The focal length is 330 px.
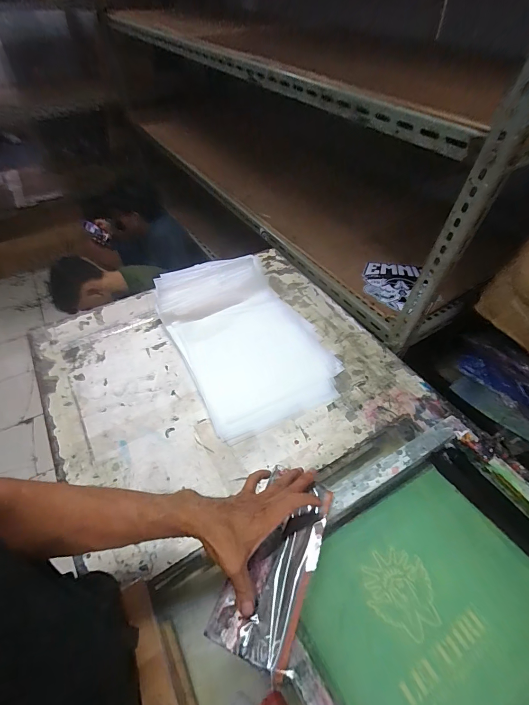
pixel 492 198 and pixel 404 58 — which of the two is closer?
pixel 492 198

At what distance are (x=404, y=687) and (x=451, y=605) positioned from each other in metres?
0.121

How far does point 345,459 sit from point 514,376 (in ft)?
1.707

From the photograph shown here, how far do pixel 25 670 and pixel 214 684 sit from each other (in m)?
0.225

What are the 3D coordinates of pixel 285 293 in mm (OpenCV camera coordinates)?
(56, -159, 901)

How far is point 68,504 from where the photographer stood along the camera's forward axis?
0.349 m

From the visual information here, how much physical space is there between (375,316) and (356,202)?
455mm

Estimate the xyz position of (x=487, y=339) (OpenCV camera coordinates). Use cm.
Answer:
(56.5, -3.2, 84.2)

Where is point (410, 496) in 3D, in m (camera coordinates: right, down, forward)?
(0.234, 0.232, 0.533)

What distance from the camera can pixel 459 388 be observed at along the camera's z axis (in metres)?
0.903

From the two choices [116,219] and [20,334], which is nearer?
[116,219]

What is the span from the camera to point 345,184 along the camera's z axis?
105.9cm

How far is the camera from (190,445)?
62.2cm

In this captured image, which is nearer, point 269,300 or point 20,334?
point 269,300

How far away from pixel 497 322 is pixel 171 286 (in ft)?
2.297

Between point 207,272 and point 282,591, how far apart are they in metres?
0.653

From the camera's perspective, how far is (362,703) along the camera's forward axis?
1.228 ft

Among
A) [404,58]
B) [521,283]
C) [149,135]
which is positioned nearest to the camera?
[521,283]

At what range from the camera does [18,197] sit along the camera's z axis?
6.029 ft

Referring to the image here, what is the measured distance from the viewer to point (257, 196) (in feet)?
4.327

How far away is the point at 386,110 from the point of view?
555 millimetres

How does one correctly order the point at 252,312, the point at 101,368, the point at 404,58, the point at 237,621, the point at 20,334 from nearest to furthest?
the point at 237,621
the point at 101,368
the point at 252,312
the point at 404,58
the point at 20,334

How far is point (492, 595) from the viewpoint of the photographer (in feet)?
1.516
